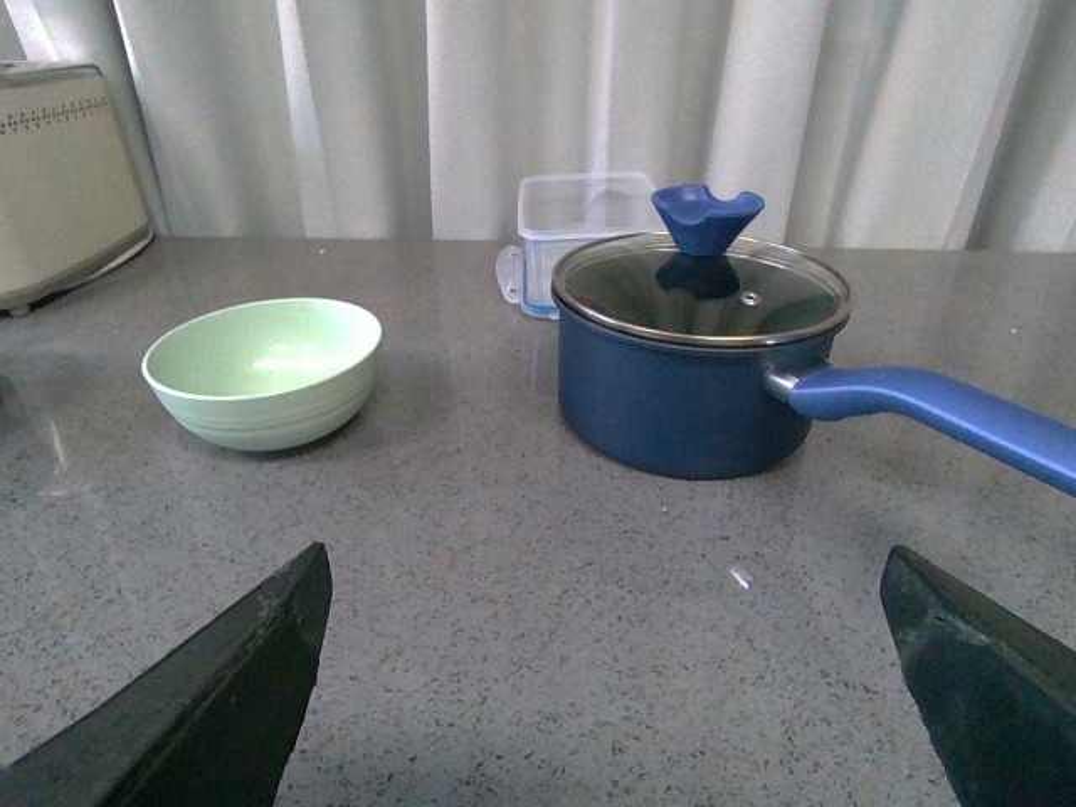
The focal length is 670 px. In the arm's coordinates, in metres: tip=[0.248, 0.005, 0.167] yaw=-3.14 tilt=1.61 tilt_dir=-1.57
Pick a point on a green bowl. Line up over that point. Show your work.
Green bowl: pixel (271, 374)
Where the gripper would land: below the picture
Gap right in the picture ≈ -0.193 m
Gap up in the picture ≈ 0.333 m
Picture right, in the arm's axes = (cos(yaw), sin(yaw)) = (cos(-3.14), sin(-3.14)) = (-1.000, -0.002)
Picture up, in the arm's axes = (-sin(yaw), cos(yaw)) = (0.002, -1.000)
Move = gap right * picture right + gap up * picture up = -0.193 * (-1.000, -0.002) + 0.333 * (0.002, -1.000) = (0.194, -0.333) m
New position = tip + move = (0.248, 0.005) + (0.194, -0.333) = (0.442, -0.328) m
Length of the move = sqrt(0.194^2 + (-0.333)^2) = 0.385 m
Already lined up (within 0.02 m)? 0.385 >= 0.02, so no
